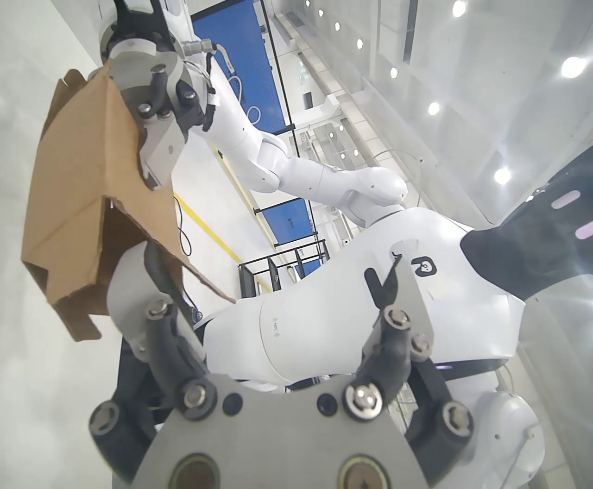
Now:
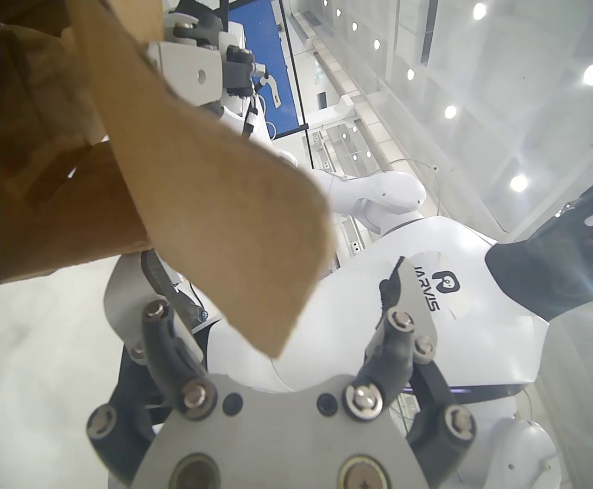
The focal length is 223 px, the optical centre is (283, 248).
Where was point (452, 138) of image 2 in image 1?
[436, 134]
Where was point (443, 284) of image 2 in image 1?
[421, 268]
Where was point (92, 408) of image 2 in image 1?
[95, 404]
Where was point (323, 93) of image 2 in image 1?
[309, 93]
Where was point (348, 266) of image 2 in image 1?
[337, 258]
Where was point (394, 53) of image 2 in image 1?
[377, 52]
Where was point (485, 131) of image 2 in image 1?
[468, 126]
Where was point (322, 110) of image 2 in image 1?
[308, 110]
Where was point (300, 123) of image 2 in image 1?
[287, 123]
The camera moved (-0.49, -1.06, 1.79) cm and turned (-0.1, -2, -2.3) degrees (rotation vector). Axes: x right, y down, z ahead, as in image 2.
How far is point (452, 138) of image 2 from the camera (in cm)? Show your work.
Match in image 1: (436, 134)
Lens distortion: too large to triangulate
Depth ≈ 387.0 cm
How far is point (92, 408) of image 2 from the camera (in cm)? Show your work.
Match in image 1: (95, 404)
Lens distortion: too large to triangulate
Depth ≈ 24.9 cm
